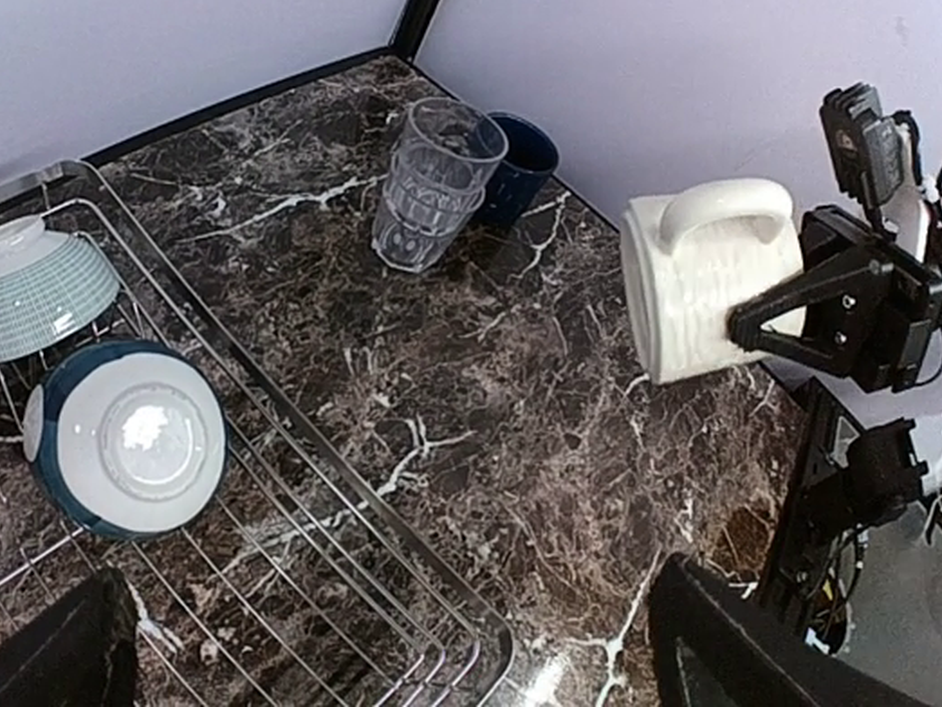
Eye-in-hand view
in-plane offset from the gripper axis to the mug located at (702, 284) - right 14.5 centimeters; down 2.1 centimeters
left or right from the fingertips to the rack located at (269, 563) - left
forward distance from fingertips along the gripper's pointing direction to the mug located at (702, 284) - 17.4 centimeters
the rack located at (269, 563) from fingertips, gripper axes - left 7.4 centimeters; down 22.8 centimeters; forward 19.5 centimeters
